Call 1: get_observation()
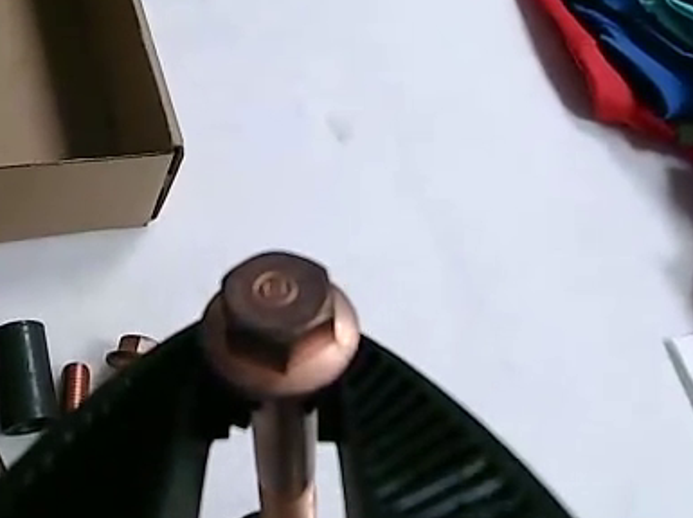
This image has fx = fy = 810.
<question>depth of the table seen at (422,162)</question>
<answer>409 mm</answer>
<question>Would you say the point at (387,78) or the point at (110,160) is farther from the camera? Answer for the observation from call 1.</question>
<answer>the point at (387,78)</answer>
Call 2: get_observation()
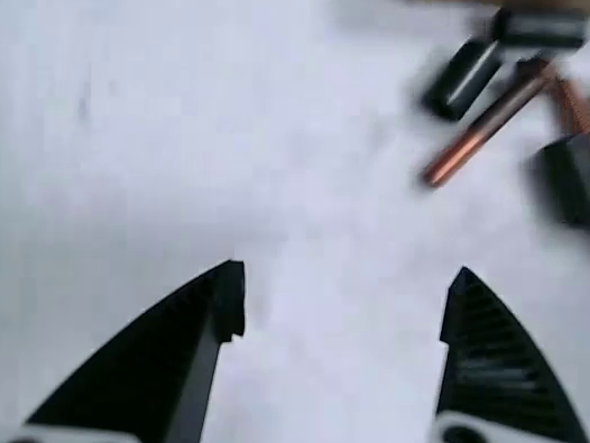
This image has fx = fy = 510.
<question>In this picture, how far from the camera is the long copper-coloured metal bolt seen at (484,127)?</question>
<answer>211 mm</answer>
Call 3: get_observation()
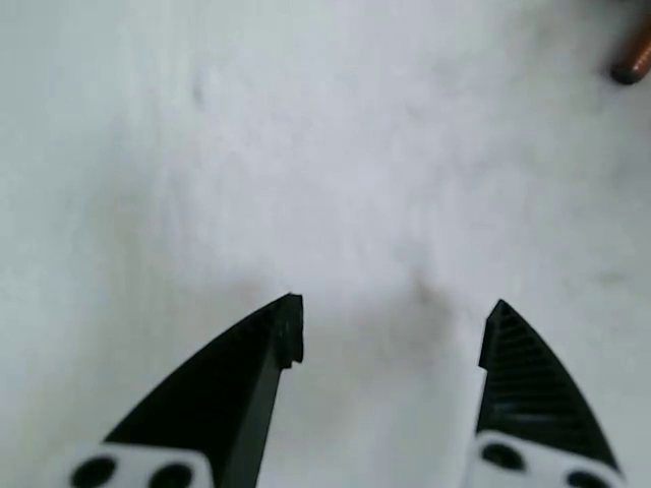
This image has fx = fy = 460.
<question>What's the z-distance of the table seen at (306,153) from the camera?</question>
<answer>161 mm</answer>
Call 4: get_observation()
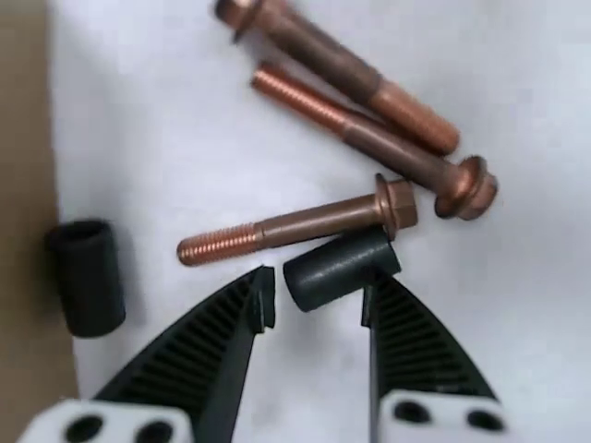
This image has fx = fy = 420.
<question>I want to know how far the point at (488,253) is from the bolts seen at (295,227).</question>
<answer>71 mm</answer>
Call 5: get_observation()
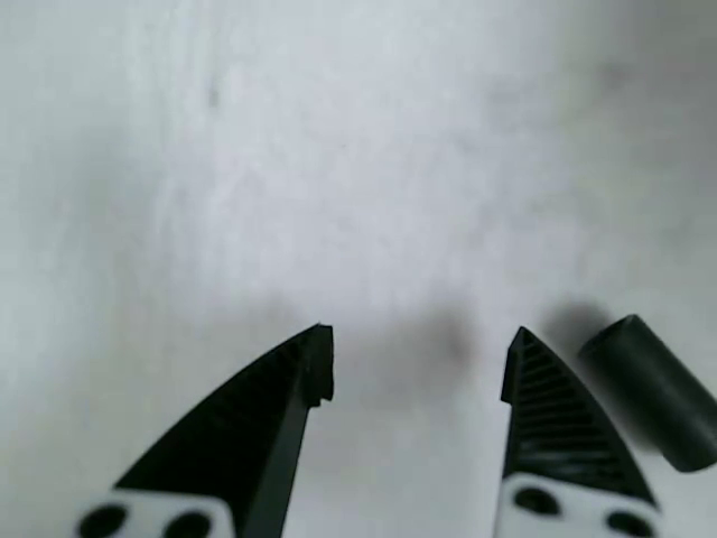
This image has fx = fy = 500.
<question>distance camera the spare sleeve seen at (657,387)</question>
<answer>124 mm</answer>
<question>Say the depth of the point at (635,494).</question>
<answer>78 mm</answer>
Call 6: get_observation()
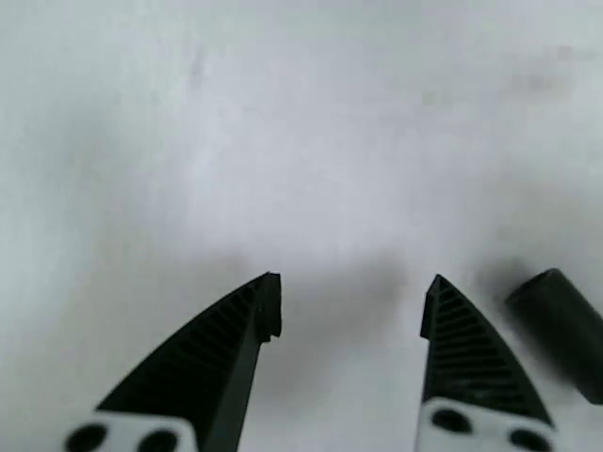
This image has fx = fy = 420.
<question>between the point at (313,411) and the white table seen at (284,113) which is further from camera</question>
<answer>the white table seen at (284,113)</answer>
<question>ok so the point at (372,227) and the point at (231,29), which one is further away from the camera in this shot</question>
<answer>the point at (231,29)</answer>
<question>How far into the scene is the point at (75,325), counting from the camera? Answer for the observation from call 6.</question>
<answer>153 mm</answer>
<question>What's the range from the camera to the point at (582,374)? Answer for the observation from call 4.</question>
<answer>176 mm</answer>
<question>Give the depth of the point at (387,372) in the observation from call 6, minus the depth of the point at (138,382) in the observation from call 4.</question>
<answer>48 mm</answer>
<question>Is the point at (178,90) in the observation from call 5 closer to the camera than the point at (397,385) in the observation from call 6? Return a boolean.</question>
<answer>false</answer>
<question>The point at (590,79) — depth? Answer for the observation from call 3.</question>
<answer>147 mm</answer>
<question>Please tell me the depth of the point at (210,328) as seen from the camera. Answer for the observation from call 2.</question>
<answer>111 mm</answer>
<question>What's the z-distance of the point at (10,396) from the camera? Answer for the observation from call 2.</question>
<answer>178 mm</answer>
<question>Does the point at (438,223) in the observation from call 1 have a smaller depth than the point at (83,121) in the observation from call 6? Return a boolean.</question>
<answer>false</answer>
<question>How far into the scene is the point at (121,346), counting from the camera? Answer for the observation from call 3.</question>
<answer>161 mm</answer>
